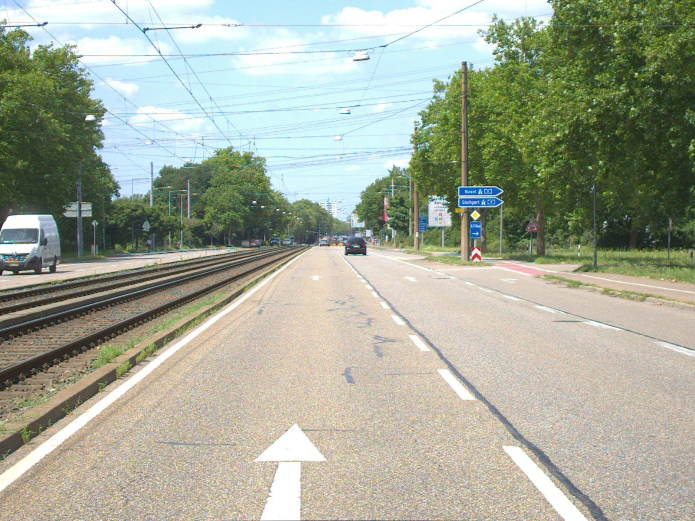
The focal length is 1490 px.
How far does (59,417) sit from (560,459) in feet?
12.8

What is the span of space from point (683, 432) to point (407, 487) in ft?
12.0

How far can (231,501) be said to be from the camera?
343 inches

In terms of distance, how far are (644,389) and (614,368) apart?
250 cm

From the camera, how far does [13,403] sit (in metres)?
13.7

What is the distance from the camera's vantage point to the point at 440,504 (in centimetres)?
862

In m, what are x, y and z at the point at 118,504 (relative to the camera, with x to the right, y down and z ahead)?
(-1.31, 1.39, 8.53)

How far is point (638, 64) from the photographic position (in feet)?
172

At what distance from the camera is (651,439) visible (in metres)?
11.6

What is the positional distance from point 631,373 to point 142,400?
6.16 meters

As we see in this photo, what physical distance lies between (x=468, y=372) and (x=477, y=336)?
6.48 metres

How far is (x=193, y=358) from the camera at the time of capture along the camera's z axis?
1823 centimetres

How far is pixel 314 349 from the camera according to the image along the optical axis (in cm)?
1993

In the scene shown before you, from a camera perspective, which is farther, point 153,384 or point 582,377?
point 582,377

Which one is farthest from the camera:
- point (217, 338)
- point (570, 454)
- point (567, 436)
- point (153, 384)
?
point (217, 338)

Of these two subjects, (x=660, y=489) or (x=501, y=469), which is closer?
(x=660, y=489)

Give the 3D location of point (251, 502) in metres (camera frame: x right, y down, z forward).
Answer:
(-0.56, 1.40, 8.68)

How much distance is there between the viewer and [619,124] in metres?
60.5

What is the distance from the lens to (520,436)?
38.1 ft

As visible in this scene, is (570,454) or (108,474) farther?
(570,454)

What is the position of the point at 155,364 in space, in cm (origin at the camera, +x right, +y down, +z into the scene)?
(-223, 120, 1728)

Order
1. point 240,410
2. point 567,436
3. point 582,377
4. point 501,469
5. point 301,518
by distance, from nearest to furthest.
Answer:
point 301,518 < point 501,469 < point 567,436 < point 240,410 < point 582,377

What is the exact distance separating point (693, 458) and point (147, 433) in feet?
13.5
